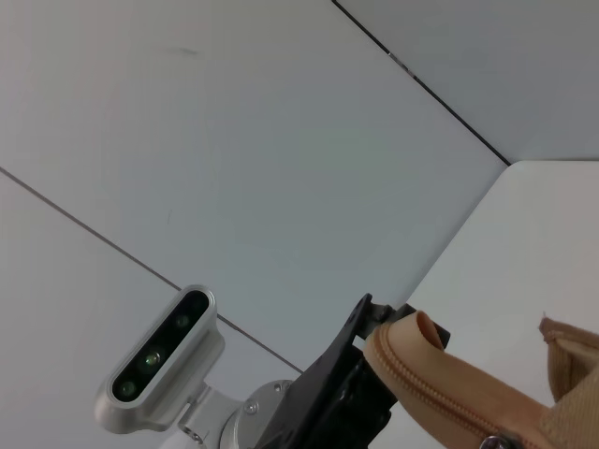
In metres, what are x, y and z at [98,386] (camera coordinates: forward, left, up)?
(0.700, 0.253, -0.197)

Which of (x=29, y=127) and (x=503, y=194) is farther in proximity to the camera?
(x=503, y=194)

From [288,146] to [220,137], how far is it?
8.7 centimetres

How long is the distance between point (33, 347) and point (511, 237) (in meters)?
0.576

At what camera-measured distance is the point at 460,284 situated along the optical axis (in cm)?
68.8

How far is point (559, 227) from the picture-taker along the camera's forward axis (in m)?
0.605

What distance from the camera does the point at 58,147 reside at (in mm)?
651

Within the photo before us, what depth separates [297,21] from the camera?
701 millimetres

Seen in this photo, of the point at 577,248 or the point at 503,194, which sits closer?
the point at 577,248

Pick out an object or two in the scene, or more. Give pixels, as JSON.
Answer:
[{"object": "small silver slider", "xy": [490, 441]}]

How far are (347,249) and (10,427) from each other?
18.34 inches

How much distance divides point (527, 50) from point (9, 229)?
0.583 meters

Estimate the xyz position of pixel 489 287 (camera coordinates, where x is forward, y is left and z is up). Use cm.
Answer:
(64.2, -20.6, -7.0)

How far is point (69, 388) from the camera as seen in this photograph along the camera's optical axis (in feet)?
2.275

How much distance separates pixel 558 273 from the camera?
0.563 meters

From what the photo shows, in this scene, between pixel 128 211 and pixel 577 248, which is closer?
pixel 577 248

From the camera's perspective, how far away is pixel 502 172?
31.12 inches

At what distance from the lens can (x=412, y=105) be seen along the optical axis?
753mm
